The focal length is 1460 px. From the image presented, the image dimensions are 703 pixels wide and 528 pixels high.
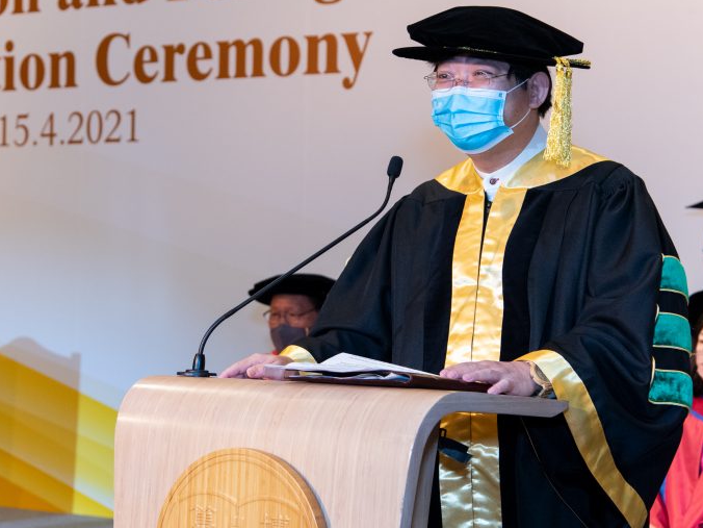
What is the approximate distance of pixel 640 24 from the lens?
5.11 metres

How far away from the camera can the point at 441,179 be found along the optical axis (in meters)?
2.44

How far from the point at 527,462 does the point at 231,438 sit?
1.76ft

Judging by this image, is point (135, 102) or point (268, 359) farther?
point (135, 102)

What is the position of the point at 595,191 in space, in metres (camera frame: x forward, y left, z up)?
(2.24, -0.37, 0.11)

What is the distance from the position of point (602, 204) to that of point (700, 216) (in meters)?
2.84

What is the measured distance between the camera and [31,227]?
6.29m

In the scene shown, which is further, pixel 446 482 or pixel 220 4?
pixel 220 4

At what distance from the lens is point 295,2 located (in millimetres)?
5772

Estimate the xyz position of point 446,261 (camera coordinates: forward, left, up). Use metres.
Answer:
(2.31, -0.15, 0.00)

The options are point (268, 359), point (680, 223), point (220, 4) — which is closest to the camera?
point (268, 359)

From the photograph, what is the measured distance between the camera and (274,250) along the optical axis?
571cm

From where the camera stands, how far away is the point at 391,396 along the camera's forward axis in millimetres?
1752

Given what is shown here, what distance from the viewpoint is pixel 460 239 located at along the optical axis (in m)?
2.31

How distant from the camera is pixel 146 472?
191 centimetres

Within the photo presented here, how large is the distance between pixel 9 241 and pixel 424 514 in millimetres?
4864

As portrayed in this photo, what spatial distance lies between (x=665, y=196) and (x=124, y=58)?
2.39 metres

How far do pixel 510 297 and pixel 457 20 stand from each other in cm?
43

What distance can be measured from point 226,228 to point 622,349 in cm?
388

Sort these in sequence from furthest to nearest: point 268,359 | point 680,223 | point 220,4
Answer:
1. point 220,4
2. point 680,223
3. point 268,359

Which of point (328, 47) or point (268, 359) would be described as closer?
point (268, 359)

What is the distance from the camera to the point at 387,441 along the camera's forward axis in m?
1.70

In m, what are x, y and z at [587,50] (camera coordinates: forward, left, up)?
(5.20, -0.82, 0.75)
